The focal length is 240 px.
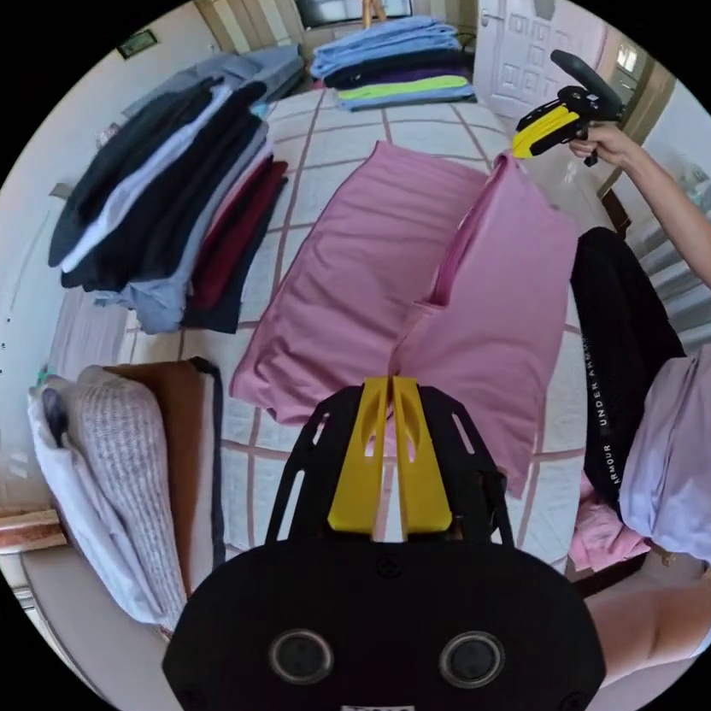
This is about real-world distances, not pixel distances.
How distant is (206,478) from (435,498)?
375mm

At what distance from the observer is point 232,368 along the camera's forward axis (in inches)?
14.67

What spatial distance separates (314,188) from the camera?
43.4cm

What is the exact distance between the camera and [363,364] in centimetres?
32.5

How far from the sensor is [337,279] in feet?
1.174

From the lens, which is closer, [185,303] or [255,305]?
[185,303]

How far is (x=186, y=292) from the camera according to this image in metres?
0.265

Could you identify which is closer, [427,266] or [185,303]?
[185,303]

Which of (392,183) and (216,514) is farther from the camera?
(392,183)

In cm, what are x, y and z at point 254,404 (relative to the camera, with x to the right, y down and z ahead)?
(-14.2, 6.5, 31.6)

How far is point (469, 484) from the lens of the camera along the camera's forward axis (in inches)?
2.46

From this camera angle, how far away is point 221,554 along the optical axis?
294 mm

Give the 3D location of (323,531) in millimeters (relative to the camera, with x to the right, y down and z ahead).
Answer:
(-10, 49, 56)

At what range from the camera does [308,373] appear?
332 mm

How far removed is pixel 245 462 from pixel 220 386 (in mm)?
129

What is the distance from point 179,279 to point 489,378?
41.5cm

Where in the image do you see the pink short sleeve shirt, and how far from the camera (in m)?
[368, 263], 0.356 m

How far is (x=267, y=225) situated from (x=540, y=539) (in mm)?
718
